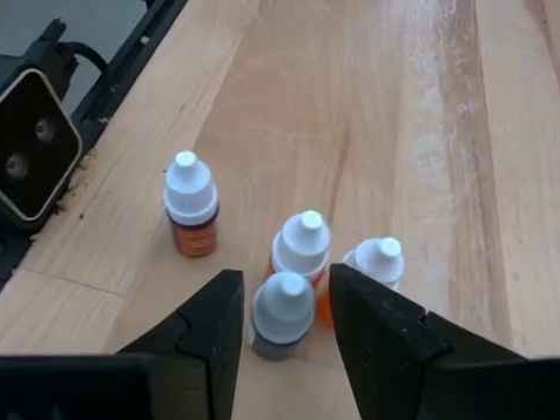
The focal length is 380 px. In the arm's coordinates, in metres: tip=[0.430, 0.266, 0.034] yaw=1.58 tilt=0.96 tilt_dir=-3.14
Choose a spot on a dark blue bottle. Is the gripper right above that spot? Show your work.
Dark blue bottle: at (282, 311)
Spot straight below the gripper: (287, 278)
Offset right in the image ≈ -0.002 m
Offset up in the image ≈ -0.012 m
Image right, in the arm's axes = (cos(yaw), sin(yaw)) = (cos(1.58), sin(1.58)) = (-0.009, 1.000)
Image up, in the arm's axes = (-sin(yaw), cos(yaw)) = (-1.000, -0.009)
Move = offset right · image right + offset up · image up = -0.002 · (-0.009, 1.000) + (-0.012) · (-1.000, -0.009) = (0.012, -0.002) m
Target = tip + move = (0.430, 0.266) + (0.012, -0.002) = (0.442, 0.264) m
Length of the move = √(0.012² + (-0.002)²) = 0.012 m
Lined up (within 0.02 m)? 0.012 < 0.02, so yes
